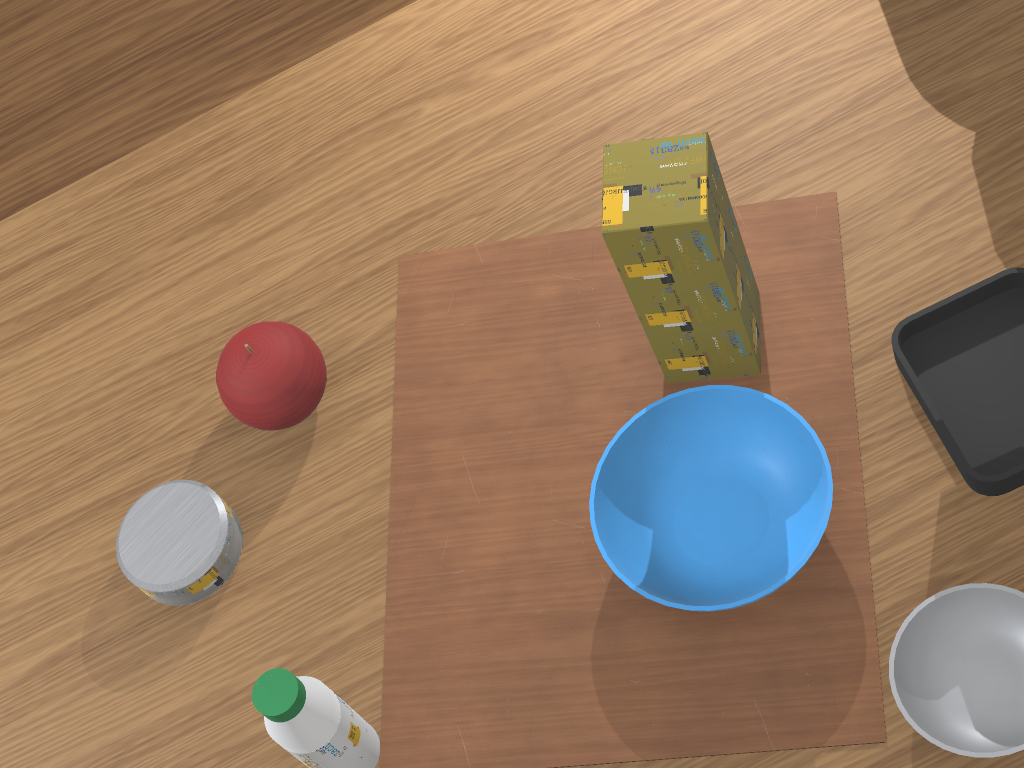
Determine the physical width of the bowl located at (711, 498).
around 0.16m
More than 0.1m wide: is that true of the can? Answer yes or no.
no
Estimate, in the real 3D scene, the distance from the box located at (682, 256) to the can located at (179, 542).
around 0.42m
